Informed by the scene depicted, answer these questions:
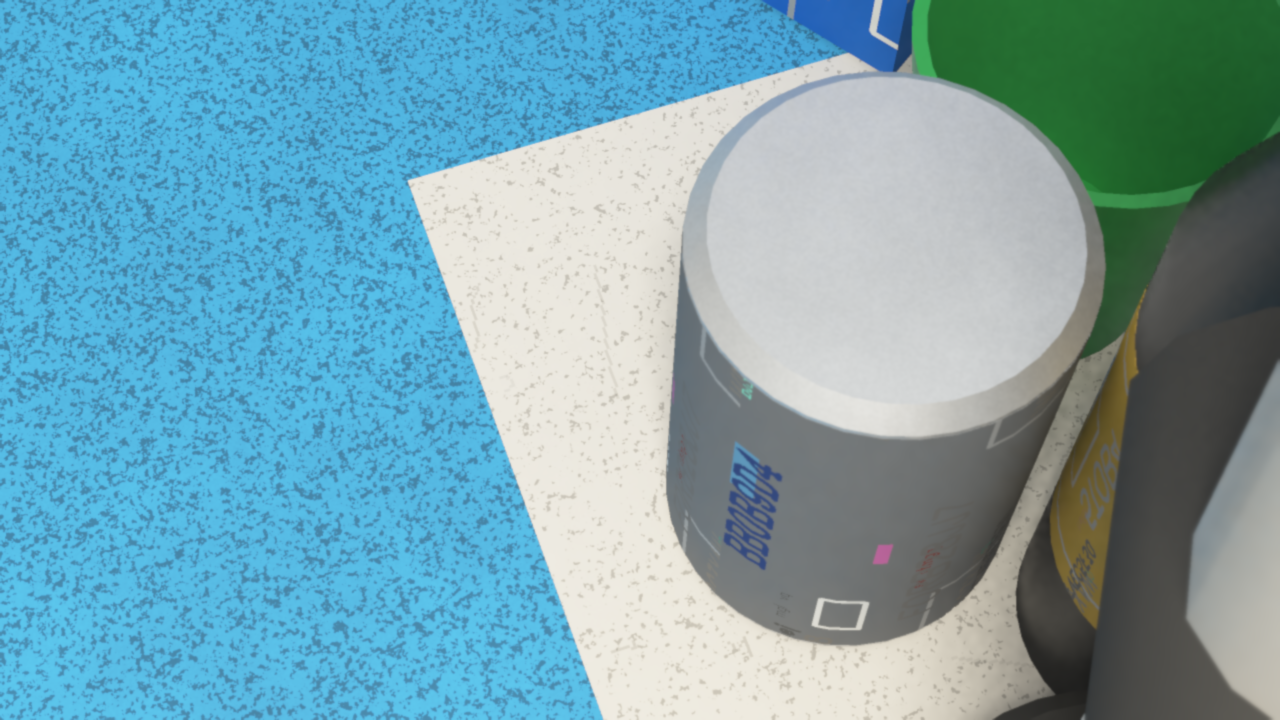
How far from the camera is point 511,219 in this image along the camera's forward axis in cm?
50.2

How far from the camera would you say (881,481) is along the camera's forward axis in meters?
0.377

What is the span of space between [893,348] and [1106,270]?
0.290 feet

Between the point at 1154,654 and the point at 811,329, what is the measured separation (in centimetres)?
11.5

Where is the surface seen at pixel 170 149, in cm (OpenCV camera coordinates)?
(-11.1, -5.0, 51.0)

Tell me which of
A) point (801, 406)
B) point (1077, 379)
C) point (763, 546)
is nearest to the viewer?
point (801, 406)

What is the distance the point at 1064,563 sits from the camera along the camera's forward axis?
416 mm

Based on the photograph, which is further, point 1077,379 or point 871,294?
point 1077,379

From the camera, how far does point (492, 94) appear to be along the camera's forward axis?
51.9 centimetres

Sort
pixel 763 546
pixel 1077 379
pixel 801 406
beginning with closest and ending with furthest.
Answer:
pixel 801 406 < pixel 763 546 < pixel 1077 379

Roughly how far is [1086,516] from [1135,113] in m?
0.122

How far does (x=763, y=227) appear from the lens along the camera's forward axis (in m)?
0.374

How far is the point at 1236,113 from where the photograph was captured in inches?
17.58

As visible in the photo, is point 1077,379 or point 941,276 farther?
point 1077,379

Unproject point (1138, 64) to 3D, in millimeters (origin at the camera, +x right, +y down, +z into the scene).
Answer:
(109, -64, 471)

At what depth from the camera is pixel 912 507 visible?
387 millimetres

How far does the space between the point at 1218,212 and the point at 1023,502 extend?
0.152 metres

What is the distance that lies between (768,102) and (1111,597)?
0.458 ft

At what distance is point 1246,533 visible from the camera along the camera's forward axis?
23.4 centimetres

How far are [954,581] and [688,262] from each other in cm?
10.2

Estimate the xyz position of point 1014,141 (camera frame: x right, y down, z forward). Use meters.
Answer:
(0.066, -0.039, 0.383)

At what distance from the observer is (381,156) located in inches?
20.10
